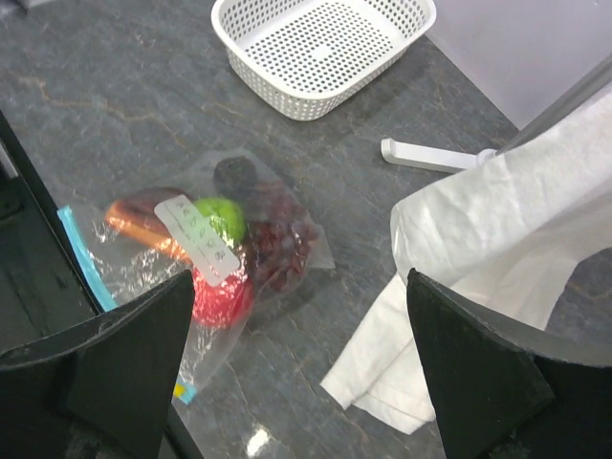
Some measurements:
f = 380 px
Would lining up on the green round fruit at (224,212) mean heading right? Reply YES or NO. NO.
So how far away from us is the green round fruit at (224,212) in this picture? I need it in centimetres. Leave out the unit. 40.9
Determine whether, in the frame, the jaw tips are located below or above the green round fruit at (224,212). Below.
